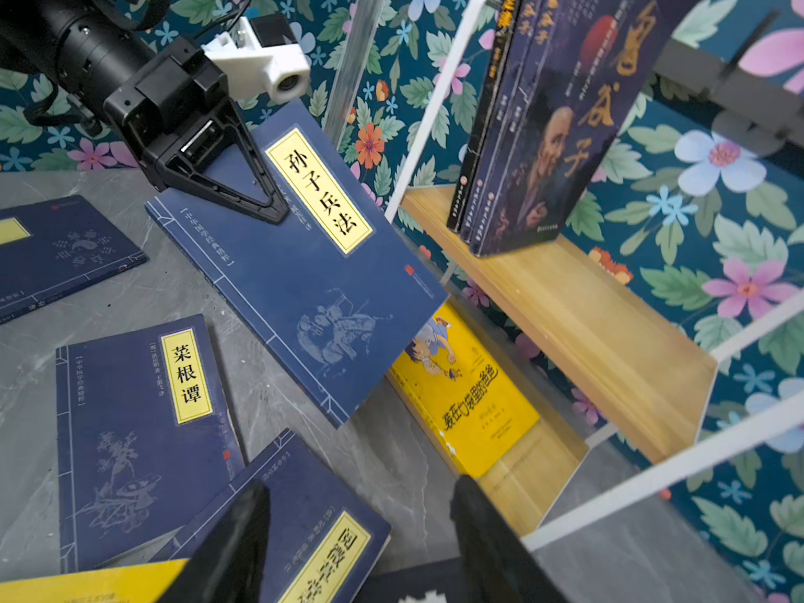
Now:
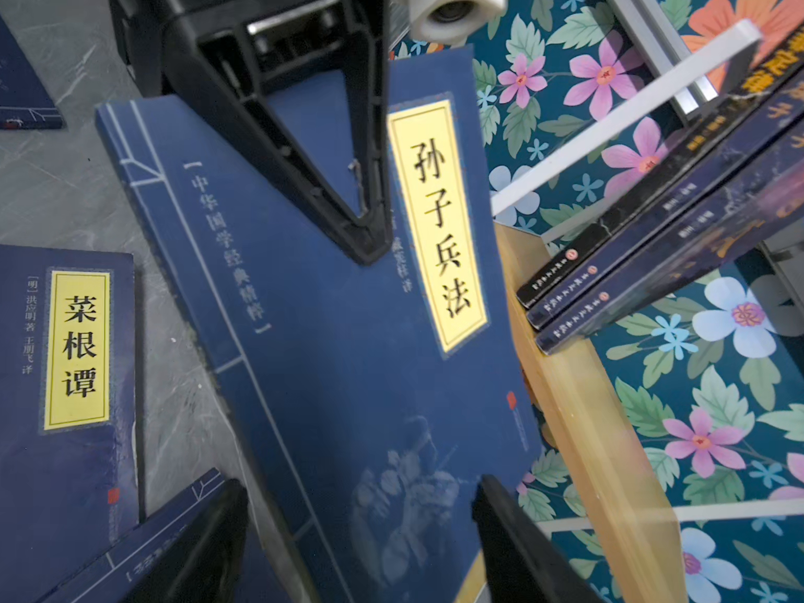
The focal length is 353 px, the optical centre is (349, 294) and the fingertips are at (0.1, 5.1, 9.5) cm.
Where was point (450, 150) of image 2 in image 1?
[307, 151]
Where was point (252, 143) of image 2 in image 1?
[202, 191]
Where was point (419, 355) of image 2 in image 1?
[327, 258]
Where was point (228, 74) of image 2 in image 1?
[182, 170]
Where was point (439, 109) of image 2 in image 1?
[293, 134]
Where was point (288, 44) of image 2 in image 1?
[203, 146]
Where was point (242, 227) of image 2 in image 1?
[210, 226]
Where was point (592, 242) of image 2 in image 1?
[471, 165]
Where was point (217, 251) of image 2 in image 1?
[203, 239]
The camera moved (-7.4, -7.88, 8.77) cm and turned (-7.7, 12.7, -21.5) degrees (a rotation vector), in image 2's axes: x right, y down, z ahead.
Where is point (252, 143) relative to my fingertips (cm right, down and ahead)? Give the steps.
Match in image 1: (202, 191)
Lens distortion: small
Without the rotation = (202, 191) rotated by (7.7, -12.7, 21.5) degrees = (157, 49)
Disparity in x = 157 - 252 = -95 px
Pixels from centre = 157 - 349 = -192 px
Depth = (focal length * move right - pixels from centre * move ahead) / disparity = (353 * (-7.4) - (-192) * 8.77) / (-95) = (-2612.2 - (-1683.84)) / (-95) = -928.36 / (-95) = 9.8 cm
Right of the camera ≈ -2.7 cm
Down from the camera ≈ -3.9 cm
From the fingertips = (right, down, depth) - fingertips = (-2.7, -3.9, 9.8) - (0.1, 5.1, 9.5) = (-2.8, -9.0, 0.3) cm
Would closing now pinch that exact spot? no
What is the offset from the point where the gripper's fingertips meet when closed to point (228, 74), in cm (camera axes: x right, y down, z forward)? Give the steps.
Match in image 1: (182, 170)
Lens distortion: small
Without the rotation = (182, 170) rotated by (7.7, -12.7, 21.5) degrees = (141, 11)
Disparity in x = 141 - 228 = -87 px
Pixels from centre = 141 - 349 = -208 px
Depth = (focal length * move right - pixels from centre * move ahead) / disparity = (353 * (-7.4) - (-208) * 8.77) / (-87) = (-2612.2 - (-1824.16)) / (-87) = -788.04 / (-87) = 9.1 cm
Right of the camera ≈ -3.1 cm
Down from the camera ≈ -5.3 cm
From the fingertips = (right, down, depth) - fingertips = (-3.1, -5.3, 9.1) - (0.1, 5.1, 9.5) = (-3.2, -10.4, -0.4) cm
Would closing now pinch that exact spot? no
